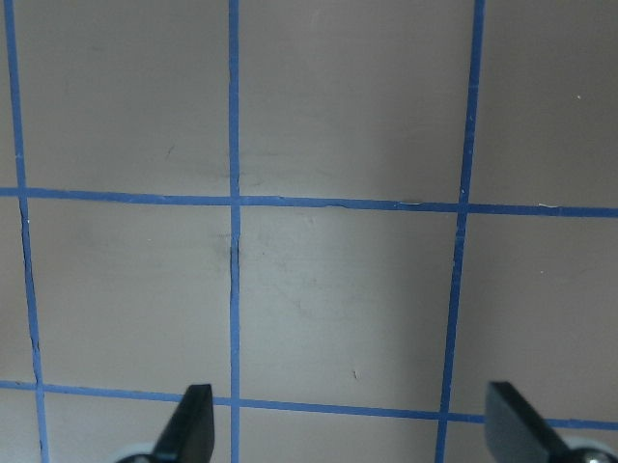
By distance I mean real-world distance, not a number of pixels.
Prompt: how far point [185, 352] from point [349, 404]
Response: Measured point to point, point [185, 352] and point [349, 404] are 19.8 centimetres apart.

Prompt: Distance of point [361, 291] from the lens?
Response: The camera is separated from point [361, 291] by 49.0 centimetres.

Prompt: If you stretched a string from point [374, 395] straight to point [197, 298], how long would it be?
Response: Straight-line distance, point [374, 395] to point [197, 298]: 23.0 centimetres.

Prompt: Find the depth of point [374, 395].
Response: Relative to the camera, point [374, 395] sits at a depth of 51.0 centimetres.

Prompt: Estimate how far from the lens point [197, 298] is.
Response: The camera is separated from point [197, 298] by 50.5 centimetres.

